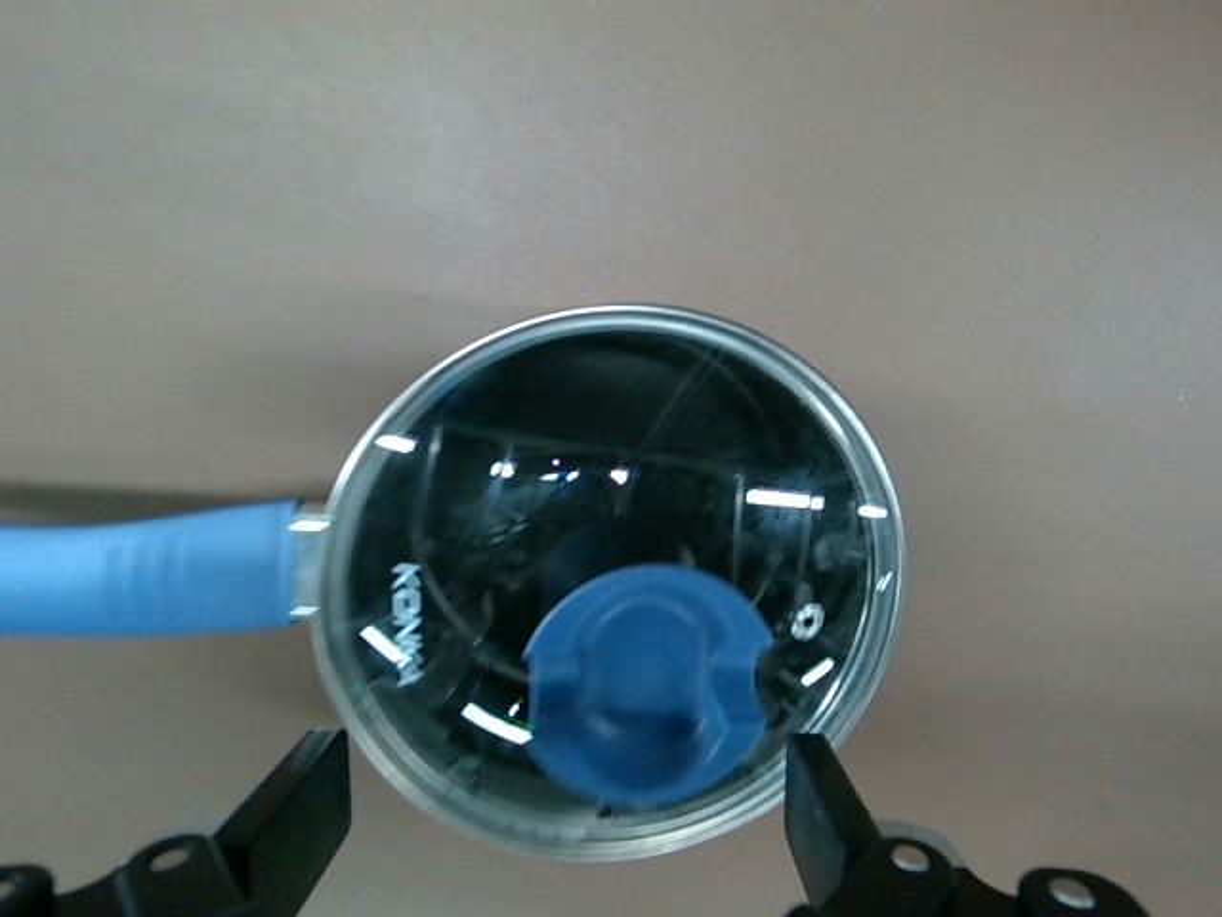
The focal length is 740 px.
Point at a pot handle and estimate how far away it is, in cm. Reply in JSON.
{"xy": [205, 572], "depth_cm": 20.3}
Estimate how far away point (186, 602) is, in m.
0.203
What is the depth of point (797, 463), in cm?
22.1
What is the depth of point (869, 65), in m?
0.272
